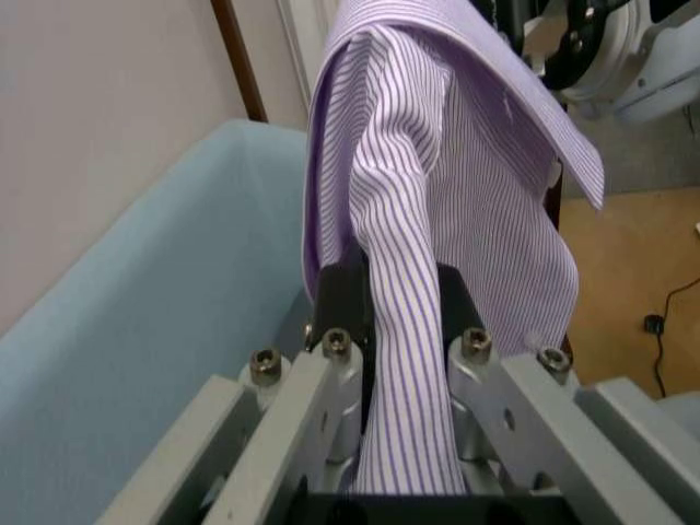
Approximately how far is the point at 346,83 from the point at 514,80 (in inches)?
2.95

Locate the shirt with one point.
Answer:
(438, 186)

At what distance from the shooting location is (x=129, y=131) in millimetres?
696

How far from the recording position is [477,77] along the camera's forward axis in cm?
16.5

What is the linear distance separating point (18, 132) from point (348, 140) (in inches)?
25.15

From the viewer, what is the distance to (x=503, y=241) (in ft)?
0.60

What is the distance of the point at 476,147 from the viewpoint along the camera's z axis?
17.5 cm

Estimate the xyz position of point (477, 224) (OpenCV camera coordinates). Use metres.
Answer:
(0.068, -0.015, 0.182)

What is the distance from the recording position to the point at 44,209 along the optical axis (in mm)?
562

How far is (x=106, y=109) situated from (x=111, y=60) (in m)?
0.07

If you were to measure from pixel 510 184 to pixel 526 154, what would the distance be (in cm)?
1.3

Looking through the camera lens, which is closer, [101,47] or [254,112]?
[101,47]

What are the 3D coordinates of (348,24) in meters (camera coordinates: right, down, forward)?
(0.001, -0.077, 0.150)

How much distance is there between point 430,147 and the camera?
0.454 feet

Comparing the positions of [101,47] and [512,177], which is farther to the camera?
[101,47]

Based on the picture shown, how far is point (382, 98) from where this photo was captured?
135 mm

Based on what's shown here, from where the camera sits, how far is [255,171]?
2.710 ft

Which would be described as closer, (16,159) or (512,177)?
(512,177)
